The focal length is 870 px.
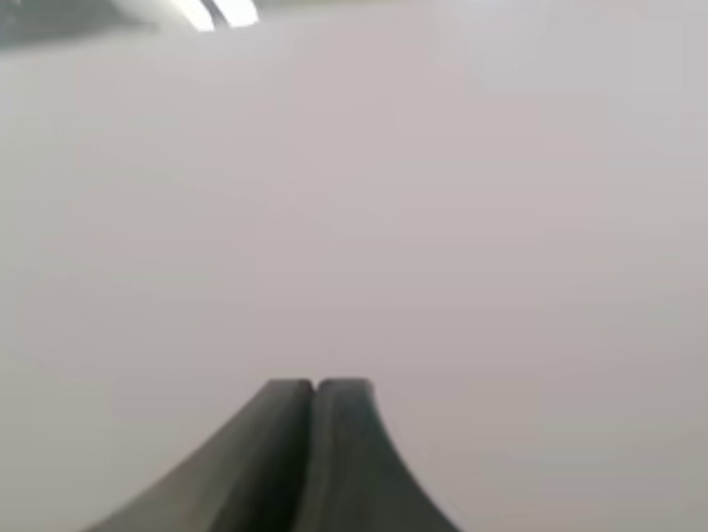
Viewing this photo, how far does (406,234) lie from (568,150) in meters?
0.134

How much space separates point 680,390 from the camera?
58.8 centimetres

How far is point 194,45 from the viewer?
68.7 cm

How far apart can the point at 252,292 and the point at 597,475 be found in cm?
27.6

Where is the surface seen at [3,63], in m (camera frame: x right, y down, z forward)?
(-0.286, -0.167, 0.715)

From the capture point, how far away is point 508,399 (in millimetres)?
607

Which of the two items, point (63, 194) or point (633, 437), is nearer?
point (633, 437)

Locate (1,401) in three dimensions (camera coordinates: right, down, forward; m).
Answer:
(-0.264, 0.101, 0.677)

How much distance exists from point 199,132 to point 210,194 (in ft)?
0.168

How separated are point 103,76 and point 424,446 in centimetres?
38.2

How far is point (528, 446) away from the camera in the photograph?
0.601 meters

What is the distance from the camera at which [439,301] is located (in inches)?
24.57

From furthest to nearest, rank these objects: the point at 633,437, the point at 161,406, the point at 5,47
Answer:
the point at 5,47 > the point at 161,406 > the point at 633,437

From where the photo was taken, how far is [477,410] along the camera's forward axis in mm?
610

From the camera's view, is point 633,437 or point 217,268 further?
point 217,268

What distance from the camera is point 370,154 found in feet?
2.126

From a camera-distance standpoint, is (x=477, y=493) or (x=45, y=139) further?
(x=45, y=139)

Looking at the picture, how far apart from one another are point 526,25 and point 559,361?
0.252 m

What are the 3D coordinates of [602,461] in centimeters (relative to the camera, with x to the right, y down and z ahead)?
(17.0, 13.3, 59.1)

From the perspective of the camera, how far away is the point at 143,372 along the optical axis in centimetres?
65.9

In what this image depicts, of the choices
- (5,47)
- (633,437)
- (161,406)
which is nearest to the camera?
(633,437)

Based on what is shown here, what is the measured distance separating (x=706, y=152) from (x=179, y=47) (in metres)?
0.412

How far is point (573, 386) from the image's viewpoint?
23.63 inches
